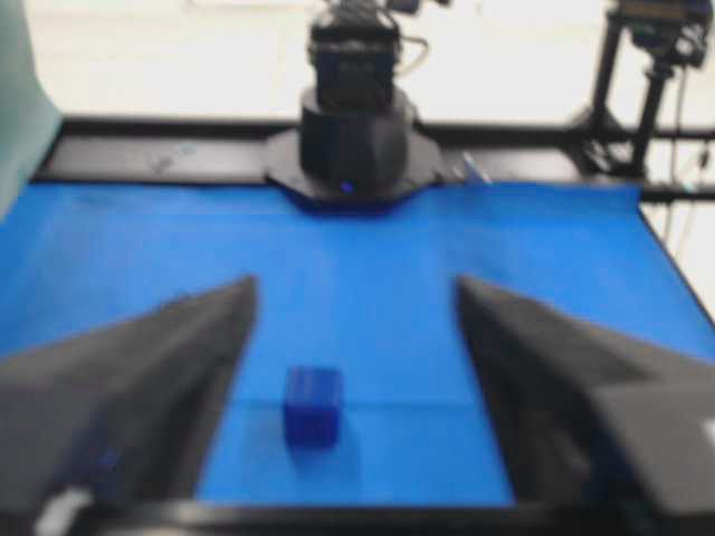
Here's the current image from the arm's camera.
So how far away from us is the blue block located at (313,405) in this picture in inches?
18.6 in
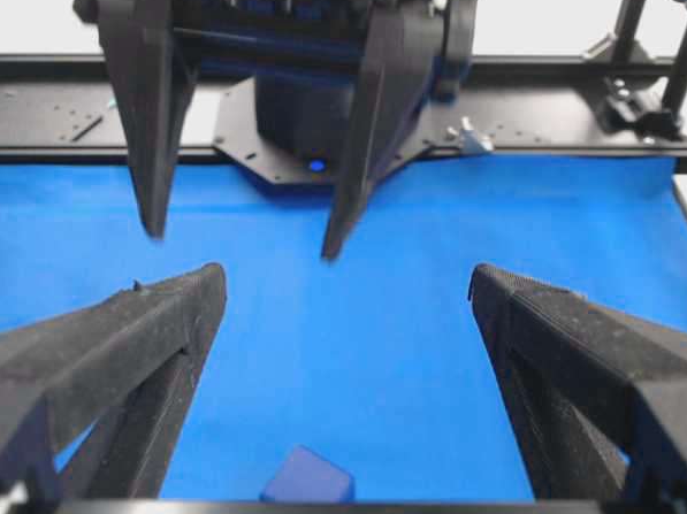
So how far away from us is the surface at (70,429) in this picture in inches?
3.7 in
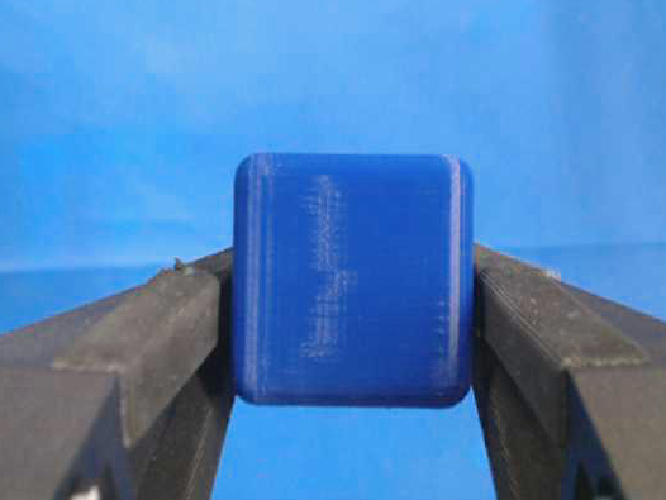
So how far away from us is the surface at (605,209) in this picture in inches?
13.3 in
